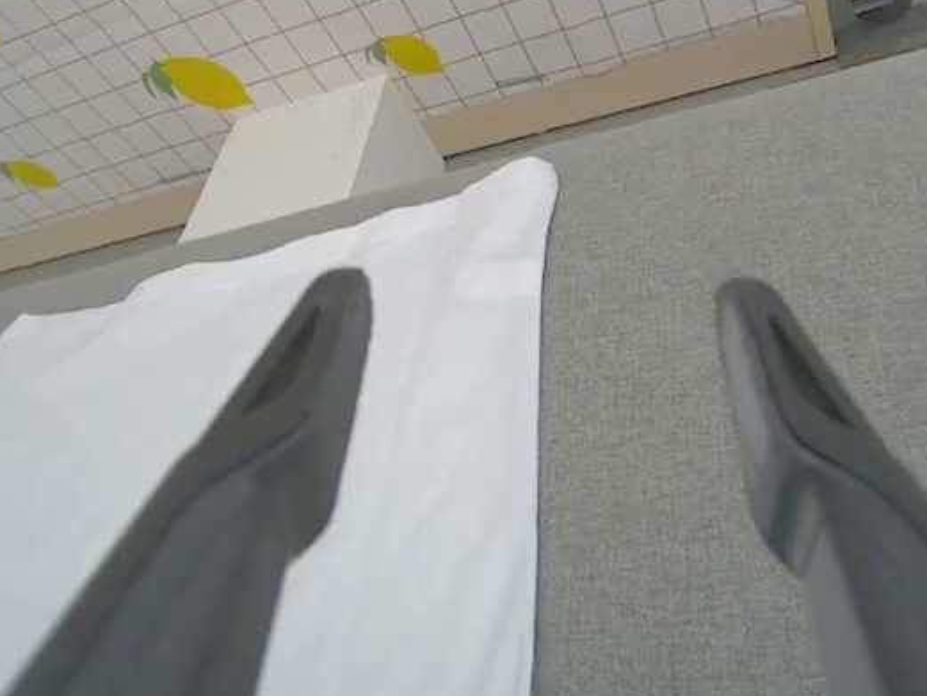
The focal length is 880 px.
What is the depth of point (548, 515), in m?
0.287
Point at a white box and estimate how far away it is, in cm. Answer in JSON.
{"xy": [326, 146], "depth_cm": 97.2}
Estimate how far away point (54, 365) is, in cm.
47.0
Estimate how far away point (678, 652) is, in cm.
24.0
